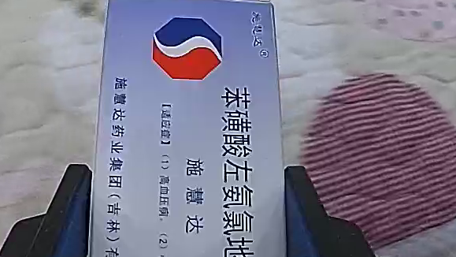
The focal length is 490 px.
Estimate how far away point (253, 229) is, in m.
0.11
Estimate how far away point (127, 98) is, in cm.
11.7
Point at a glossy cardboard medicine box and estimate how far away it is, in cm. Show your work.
Pixel: (189, 211)
Edge pixels: (93, 189), (284, 192)
Size in the image = √((284 − 93)² + (192 − 189)²) = 191 px
Actual size ≈ 4.4 cm
Depth = focal length × actual size ÷ size in the image = 490 × 4.4 ÷ 191 = 11.3 cm
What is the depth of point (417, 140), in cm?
21.3
